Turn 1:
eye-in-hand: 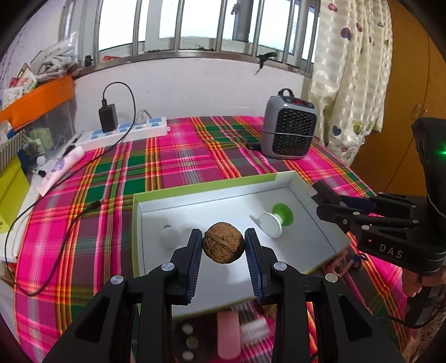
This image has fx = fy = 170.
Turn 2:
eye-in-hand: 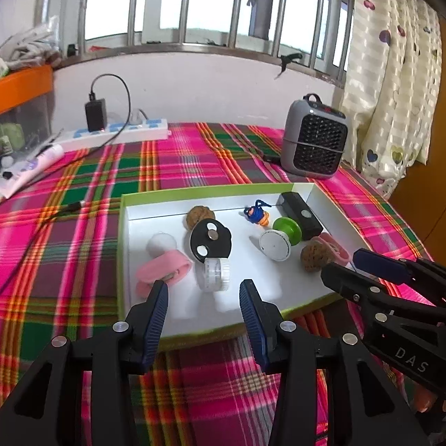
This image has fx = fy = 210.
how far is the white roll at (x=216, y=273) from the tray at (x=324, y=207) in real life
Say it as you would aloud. One hundred seventy-seven millimetres.
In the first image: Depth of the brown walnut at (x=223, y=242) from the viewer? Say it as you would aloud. One hundred five millimetres.
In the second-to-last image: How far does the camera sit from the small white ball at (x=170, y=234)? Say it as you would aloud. One hundred seventy-one millimetres.
